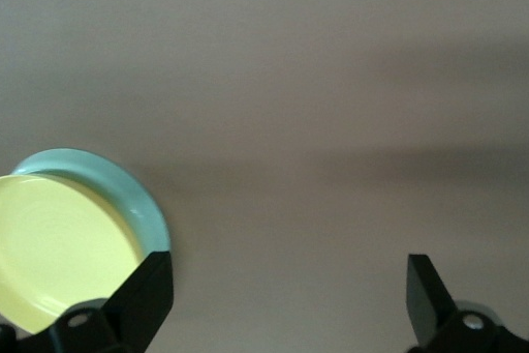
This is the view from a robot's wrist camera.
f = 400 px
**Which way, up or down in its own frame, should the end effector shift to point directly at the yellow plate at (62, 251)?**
down

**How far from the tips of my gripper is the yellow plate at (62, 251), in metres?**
0.324 m

